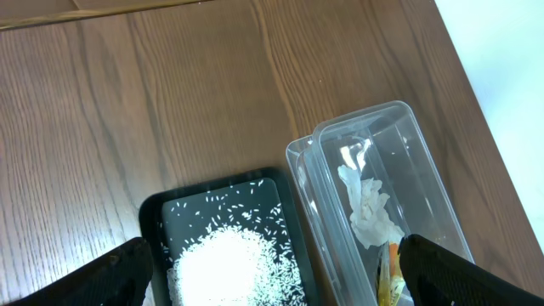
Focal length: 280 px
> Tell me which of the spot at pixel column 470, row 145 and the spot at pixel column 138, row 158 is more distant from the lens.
The spot at pixel column 470, row 145 is more distant.
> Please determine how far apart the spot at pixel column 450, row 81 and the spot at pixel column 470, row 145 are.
It's about 122 mm.
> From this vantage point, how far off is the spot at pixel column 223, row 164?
Estimated at 396 mm.
